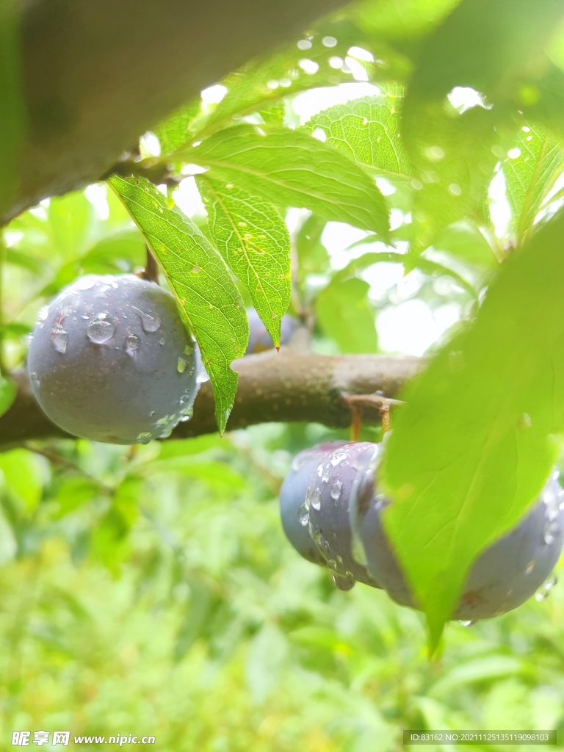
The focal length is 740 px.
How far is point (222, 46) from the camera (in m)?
0.100
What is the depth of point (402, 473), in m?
0.119
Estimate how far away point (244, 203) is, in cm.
18.2
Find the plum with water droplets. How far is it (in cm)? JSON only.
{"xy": [114, 360], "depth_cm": 18.7}
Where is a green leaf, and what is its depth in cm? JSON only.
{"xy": [192, 283], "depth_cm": 18.3}
